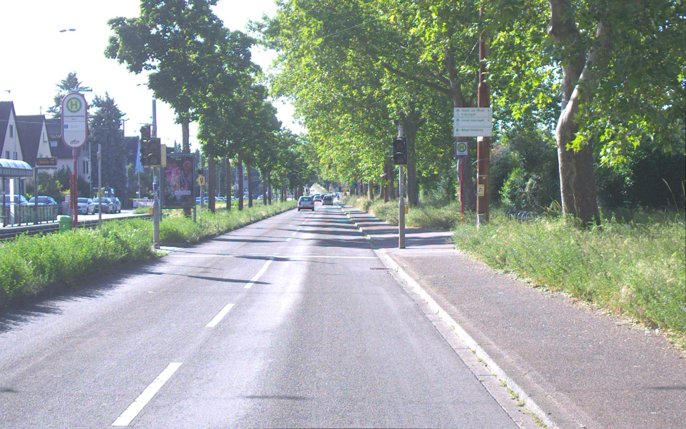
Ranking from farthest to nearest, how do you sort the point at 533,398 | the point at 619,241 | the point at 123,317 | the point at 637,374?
the point at 619,241
the point at 123,317
the point at 637,374
the point at 533,398

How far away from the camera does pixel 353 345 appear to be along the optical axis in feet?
40.3

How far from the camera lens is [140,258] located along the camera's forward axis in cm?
2537

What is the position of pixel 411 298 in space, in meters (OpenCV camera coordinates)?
(1.02, 1.27, 17.76)

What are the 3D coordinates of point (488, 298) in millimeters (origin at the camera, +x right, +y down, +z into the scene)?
(1976, 1176, 16417)

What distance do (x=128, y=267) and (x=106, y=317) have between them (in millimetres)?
8995

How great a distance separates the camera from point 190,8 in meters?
46.8

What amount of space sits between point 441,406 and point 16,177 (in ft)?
162

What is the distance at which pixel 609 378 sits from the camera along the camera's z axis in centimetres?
954

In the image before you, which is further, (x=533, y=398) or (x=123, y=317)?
(x=123, y=317)

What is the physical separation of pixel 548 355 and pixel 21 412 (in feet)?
15.2

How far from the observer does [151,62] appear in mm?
47111

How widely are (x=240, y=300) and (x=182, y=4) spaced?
1227 inches

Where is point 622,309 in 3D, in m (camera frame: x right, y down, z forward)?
(3.15, 1.10, 13.70)

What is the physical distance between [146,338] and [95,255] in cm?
827

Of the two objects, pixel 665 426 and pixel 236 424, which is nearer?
pixel 665 426

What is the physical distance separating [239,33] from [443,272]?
29268mm

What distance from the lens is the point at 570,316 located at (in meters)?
13.9

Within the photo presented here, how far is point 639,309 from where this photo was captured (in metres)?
12.7

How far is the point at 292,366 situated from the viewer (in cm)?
1078

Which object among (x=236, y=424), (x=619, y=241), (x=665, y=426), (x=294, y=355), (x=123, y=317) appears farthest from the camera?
(x=619, y=241)

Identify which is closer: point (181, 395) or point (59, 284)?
point (181, 395)

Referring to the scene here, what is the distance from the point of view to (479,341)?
1233cm
